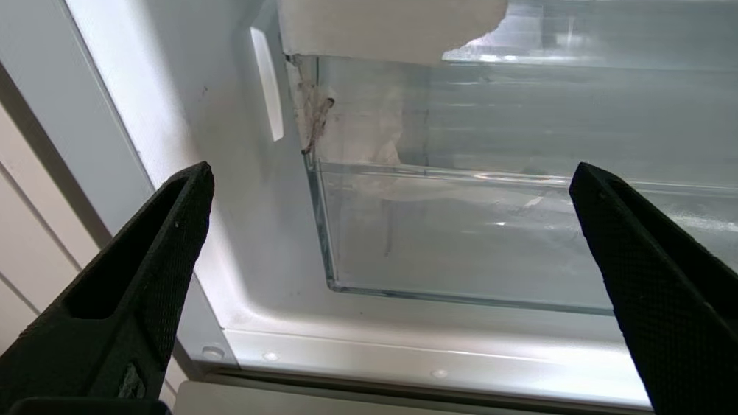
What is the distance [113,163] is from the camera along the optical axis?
151 millimetres

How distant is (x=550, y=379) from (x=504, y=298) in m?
0.045

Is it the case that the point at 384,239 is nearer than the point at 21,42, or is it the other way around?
the point at 21,42

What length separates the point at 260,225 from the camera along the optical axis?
0.201 meters

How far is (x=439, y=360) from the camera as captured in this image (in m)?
0.224

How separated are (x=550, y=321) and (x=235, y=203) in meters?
0.143

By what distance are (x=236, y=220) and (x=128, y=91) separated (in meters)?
0.071

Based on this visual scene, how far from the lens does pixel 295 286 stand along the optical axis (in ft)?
0.722

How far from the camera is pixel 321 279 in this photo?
0.222m

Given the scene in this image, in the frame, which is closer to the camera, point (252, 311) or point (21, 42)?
point (21, 42)

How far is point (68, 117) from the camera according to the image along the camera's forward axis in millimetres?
137

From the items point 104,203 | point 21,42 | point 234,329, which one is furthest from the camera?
point 234,329

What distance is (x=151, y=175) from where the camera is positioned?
15.7 cm

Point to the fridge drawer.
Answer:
(544, 233)

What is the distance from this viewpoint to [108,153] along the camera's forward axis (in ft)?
0.484

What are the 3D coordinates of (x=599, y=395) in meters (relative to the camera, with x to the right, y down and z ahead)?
(0.106, 0.086, 0.226)

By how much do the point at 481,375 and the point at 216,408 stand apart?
12.9 centimetres

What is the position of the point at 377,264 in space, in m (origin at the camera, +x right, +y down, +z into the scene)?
(0.004, 0.025, 0.220)
